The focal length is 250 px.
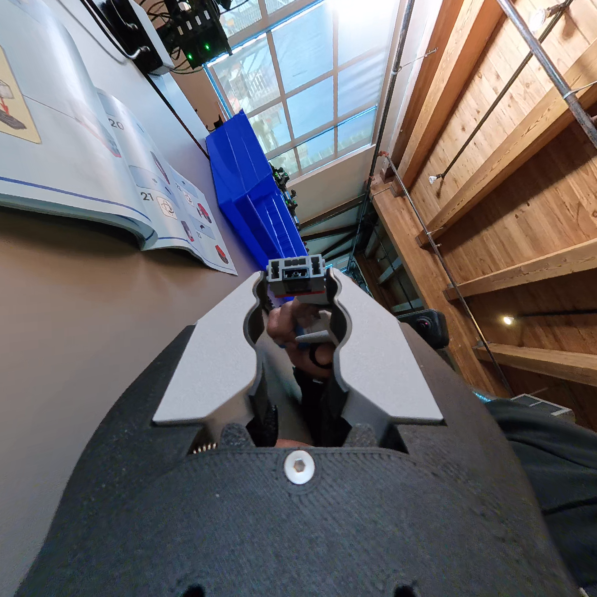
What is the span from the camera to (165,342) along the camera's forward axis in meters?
0.153

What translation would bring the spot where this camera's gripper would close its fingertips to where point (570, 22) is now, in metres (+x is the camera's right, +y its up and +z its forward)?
(2.067, 2.084, 1.754)

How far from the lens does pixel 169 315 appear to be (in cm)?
16.7

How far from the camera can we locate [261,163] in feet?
1.364

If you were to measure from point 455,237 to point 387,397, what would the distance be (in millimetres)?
5204

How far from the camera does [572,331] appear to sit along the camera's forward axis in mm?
2994

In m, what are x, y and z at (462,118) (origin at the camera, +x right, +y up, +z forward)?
(2.101, 2.317, 3.215)

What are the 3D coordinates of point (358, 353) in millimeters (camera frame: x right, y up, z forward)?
(19, -18, 81)

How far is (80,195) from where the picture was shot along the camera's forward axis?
10.8 cm

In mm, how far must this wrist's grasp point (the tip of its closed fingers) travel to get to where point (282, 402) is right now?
221

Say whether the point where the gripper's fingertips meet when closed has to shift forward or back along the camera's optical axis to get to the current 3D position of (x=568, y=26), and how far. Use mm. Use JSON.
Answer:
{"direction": "forward", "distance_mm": 1767}

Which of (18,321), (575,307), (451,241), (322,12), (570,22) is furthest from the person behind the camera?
(451,241)

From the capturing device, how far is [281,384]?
13.48 inches

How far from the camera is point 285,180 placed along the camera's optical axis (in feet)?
8.190

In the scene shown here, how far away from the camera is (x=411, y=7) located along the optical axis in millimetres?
2299

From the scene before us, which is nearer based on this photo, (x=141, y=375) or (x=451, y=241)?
(x=141, y=375)

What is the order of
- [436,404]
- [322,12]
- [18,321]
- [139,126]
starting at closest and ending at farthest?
[436,404]
[18,321]
[139,126]
[322,12]

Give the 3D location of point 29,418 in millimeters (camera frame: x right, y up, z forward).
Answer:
(-84, -37, 78)

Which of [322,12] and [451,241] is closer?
[322,12]

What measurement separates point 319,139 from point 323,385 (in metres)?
4.427

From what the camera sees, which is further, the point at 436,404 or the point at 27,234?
the point at 27,234

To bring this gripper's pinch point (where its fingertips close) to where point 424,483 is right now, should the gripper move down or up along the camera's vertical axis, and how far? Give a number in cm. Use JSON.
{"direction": "down", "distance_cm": 5.1}

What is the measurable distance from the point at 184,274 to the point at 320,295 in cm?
12.6

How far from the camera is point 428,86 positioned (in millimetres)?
3383

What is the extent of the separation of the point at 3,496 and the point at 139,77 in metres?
0.421

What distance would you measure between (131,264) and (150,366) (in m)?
0.103

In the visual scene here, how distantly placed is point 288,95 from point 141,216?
377.9 cm
